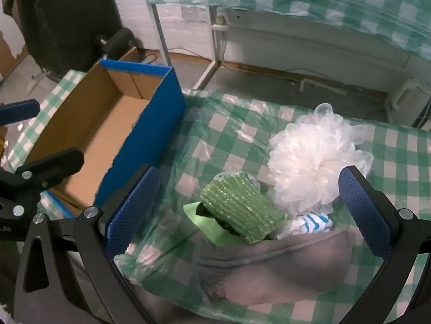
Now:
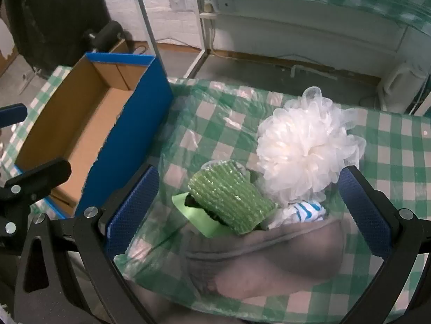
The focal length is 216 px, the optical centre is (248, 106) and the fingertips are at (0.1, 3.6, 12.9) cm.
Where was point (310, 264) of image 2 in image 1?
[316, 274]
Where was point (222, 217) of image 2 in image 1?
[234, 226]
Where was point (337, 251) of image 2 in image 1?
[342, 261]
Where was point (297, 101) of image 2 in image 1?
[308, 116]
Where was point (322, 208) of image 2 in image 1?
[329, 220]
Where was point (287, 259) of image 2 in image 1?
[294, 268]
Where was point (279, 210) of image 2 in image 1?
[288, 221]
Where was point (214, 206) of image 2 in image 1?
[226, 216]
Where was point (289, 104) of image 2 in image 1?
[301, 119]
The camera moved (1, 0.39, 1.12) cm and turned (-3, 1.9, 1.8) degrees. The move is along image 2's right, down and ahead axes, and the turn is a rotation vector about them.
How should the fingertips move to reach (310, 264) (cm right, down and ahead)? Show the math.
Same point in image 1: (316, 274)
Lens distortion: too large to triangulate
Depth ~ 20.4 cm
Right of the camera ~ 7.6 cm
Down from the camera ~ 19.3 cm
Offset = (right, down, depth) - fingertips = (7.6, 19.3, 20.4) - (0.1, 3.6, 12.9) = (7.5, 15.7, 7.5) cm
Would closing now pinch that exact spot? no
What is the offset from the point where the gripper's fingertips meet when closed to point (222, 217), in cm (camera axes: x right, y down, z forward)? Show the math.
Same point in image 1: (234, 226)
Lens distortion: too large to triangulate
Depth ~ 23.0 cm
Right of the camera ~ -3.1 cm
Down from the camera ~ 13.0 cm
Offset = (right, down, depth) - fingertips = (-3.1, 13.0, 23.0) - (0.1, 3.6, 12.9) = (-3.2, 9.4, 10.1) cm
Would closing now pinch that exact spot? no
